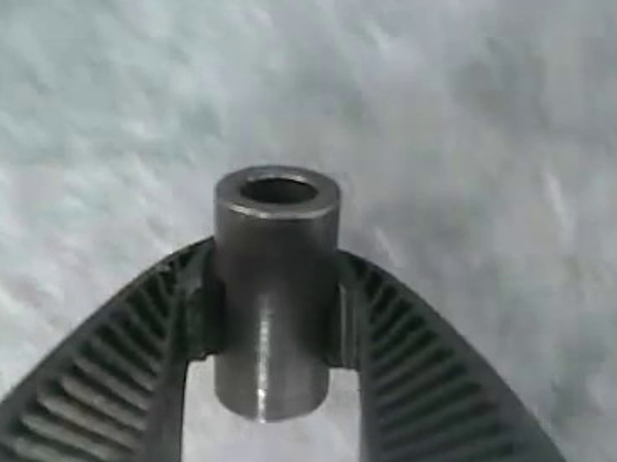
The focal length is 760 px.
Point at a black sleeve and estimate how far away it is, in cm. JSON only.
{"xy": [273, 307], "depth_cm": 11.3}
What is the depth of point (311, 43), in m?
0.181
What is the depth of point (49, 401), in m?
0.090
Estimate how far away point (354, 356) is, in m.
0.114
